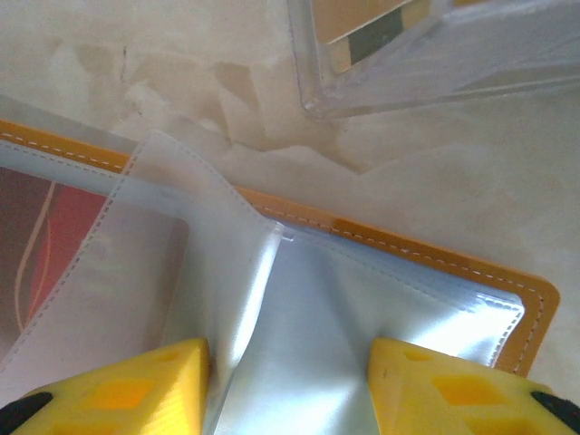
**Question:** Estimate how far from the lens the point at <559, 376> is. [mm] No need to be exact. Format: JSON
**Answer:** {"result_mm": 97}

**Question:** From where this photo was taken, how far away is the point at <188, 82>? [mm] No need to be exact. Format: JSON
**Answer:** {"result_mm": 91}

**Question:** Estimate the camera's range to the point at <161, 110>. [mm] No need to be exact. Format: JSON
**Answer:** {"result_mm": 92}

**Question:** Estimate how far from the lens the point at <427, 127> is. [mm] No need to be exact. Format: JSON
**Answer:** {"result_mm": 91}

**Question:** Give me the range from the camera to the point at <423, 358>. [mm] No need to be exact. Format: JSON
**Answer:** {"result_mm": 78}

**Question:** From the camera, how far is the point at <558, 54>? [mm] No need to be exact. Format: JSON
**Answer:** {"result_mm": 85}

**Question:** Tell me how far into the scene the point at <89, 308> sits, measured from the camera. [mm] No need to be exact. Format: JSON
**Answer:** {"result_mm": 89}

